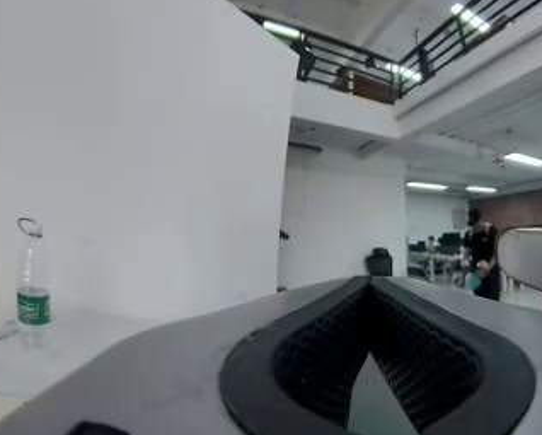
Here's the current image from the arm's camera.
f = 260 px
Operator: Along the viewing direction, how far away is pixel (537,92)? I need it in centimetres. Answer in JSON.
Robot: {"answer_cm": 163.0}
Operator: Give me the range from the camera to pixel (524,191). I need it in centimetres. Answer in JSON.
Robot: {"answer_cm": 506.3}
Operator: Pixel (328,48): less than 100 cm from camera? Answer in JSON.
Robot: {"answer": false}
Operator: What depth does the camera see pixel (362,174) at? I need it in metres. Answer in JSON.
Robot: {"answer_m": 4.127}
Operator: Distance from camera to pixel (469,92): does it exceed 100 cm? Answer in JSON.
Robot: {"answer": true}
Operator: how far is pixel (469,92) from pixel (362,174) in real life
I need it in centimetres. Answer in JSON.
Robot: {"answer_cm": 240.0}
